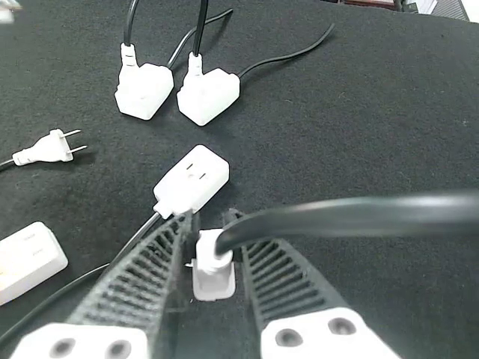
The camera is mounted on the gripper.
the white outlet socket seen at <193, 178> - width (centimeters)	3
the white outlet socket seen at <193, 178> actual length (centimeters)	6
the white outlet socket seen at <193, 178> compared to the white two-prong plug seen at <212, 271>, nearer	white two-prong plug
the white outlet socket seen at <193, 178> to the white two-prong plug seen at <212, 271> straight line (centimeters)	12
